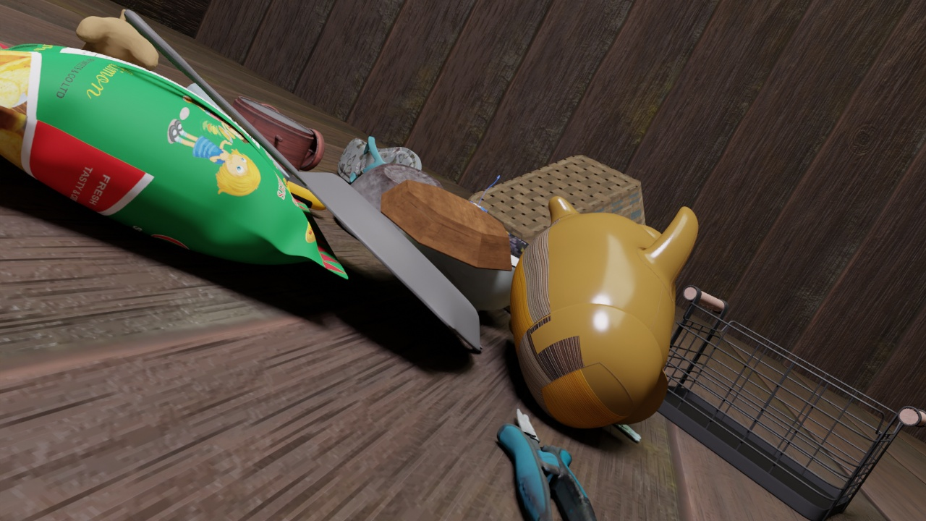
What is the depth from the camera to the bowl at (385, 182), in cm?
78.5
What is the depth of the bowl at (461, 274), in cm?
68.8
